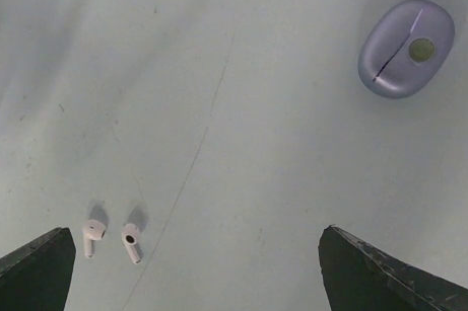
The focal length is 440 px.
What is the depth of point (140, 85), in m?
0.34
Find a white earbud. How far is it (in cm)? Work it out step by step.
Location: (129, 231)
Endpoints: (130, 223), (133, 262)
Apparent size = sqrt((133 - 130)^2 + (262 - 223)^2) = 39 px
Actual size: about 3.1 cm
Distance = focal length * actual size / apparent size = 440 * 3.1 / 39 = 35.0 cm
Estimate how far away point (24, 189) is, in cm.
36.6
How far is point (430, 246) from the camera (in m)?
0.29
